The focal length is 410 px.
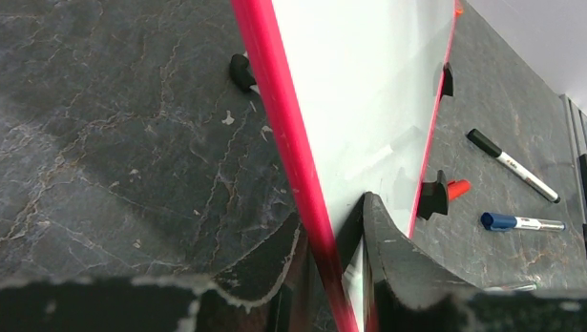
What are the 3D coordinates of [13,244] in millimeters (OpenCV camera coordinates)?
(-98, 28, 159)

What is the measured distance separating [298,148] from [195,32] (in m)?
0.203

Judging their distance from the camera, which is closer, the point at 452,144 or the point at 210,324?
the point at 210,324

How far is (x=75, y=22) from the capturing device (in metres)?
0.223

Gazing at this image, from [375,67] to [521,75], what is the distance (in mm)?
608

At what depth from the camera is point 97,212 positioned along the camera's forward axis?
18.0cm

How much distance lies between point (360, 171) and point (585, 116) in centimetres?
80.2

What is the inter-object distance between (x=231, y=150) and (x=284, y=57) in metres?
0.156

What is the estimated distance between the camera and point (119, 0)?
9.68 inches

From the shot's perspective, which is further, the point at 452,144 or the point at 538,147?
the point at 538,147

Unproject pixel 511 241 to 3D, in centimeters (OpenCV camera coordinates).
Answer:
(18.9, 6.6, 34.0)

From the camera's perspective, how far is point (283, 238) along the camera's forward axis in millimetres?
100

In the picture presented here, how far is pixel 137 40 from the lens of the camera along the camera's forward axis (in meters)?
0.237

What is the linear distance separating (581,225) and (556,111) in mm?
272

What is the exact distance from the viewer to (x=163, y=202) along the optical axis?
0.196m

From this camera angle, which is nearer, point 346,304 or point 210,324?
point 210,324

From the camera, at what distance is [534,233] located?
372 millimetres

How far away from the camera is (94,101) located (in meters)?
0.204

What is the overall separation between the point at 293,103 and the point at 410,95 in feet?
0.448

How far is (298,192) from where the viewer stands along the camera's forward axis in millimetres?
98

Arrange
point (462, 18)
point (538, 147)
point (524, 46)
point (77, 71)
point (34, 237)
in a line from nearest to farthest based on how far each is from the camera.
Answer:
point (34, 237), point (77, 71), point (538, 147), point (462, 18), point (524, 46)

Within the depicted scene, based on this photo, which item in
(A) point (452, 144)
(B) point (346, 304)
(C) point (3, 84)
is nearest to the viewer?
(B) point (346, 304)

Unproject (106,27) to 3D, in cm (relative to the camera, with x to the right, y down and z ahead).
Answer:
(-9.9, -7.4, 23.1)
